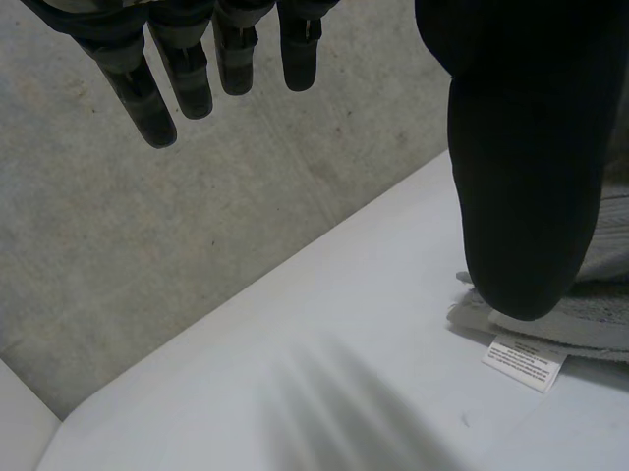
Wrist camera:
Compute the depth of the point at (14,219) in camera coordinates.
58.0 cm
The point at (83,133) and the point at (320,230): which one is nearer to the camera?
The point at (83,133)
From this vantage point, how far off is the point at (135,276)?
64.2 cm
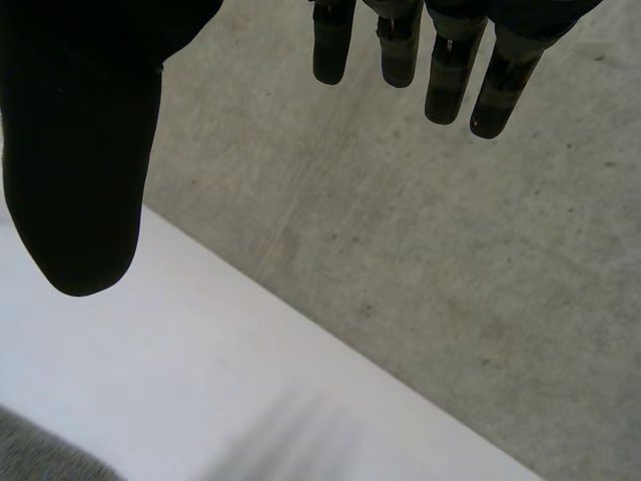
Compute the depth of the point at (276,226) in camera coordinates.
73.0 cm
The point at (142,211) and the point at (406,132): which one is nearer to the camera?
The point at (406,132)
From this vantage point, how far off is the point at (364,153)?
66.5 cm
